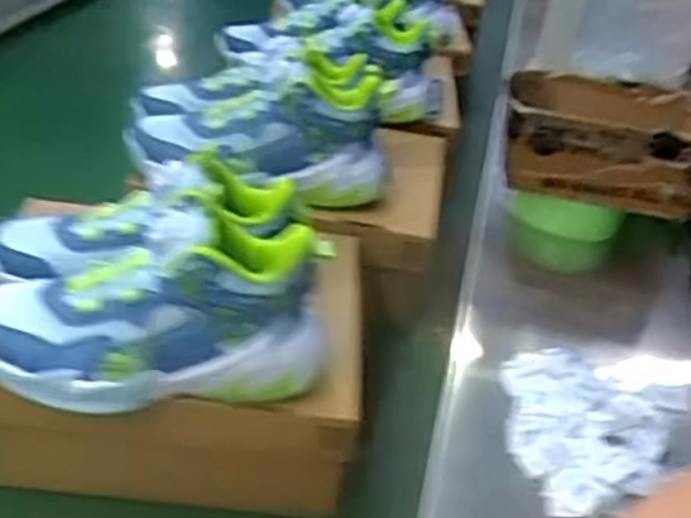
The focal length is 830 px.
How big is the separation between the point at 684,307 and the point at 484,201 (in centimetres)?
31.8

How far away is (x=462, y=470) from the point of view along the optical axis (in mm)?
678

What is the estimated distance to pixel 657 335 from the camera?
0.978m

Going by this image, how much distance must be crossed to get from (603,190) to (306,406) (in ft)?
1.810

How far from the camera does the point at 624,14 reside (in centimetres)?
110.2

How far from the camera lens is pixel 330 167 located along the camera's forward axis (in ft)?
2.620

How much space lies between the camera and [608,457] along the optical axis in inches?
27.17

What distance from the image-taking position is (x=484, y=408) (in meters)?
0.734

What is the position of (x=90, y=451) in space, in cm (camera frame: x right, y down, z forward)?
(-18.1, 13.7, 58.4)

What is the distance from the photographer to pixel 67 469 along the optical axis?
598 mm

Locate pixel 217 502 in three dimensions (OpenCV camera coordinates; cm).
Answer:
(-9.6, 18.3, 62.2)

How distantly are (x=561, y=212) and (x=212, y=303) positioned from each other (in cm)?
59.9

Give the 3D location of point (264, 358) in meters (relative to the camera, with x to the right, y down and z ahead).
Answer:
(-0.054, 0.066, 0.555)

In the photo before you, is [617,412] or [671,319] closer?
[617,412]

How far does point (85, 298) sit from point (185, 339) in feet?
0.238

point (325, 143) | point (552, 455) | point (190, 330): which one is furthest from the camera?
point (325, 143)

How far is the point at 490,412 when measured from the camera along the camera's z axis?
2.397 ft

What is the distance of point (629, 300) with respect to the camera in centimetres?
102.7

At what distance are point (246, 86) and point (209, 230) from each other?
34.8 cm

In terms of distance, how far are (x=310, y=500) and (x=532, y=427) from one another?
21.3cm

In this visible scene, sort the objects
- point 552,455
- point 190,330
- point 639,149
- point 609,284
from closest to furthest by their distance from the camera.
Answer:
1. point 190,330
2. point 552,455
3. point 639,149
4. point 609,284

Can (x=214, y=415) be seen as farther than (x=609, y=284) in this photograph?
No

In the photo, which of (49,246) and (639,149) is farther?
(639,149)
